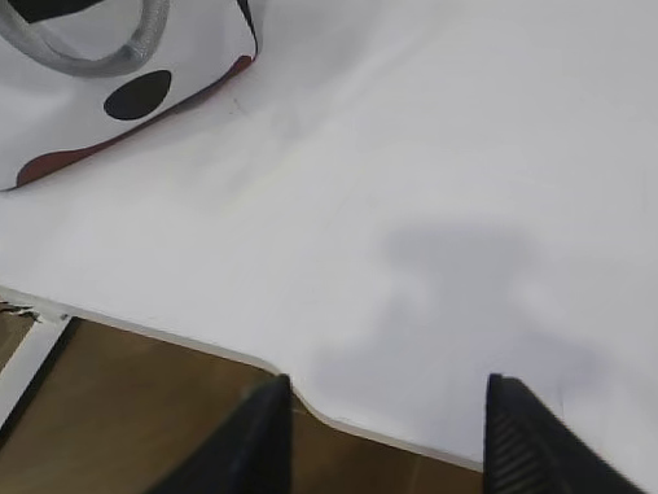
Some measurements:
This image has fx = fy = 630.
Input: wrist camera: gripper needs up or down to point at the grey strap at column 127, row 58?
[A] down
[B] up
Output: B
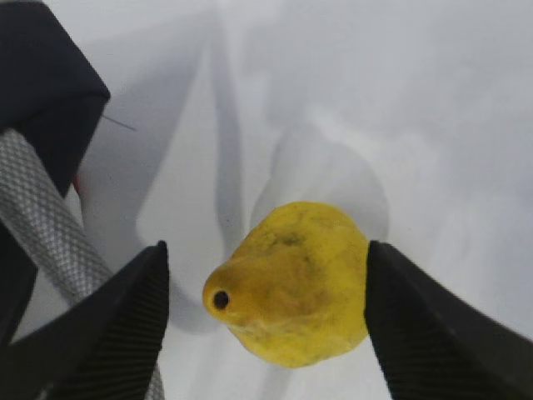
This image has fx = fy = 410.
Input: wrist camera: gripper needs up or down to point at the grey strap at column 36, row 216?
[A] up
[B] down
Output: A
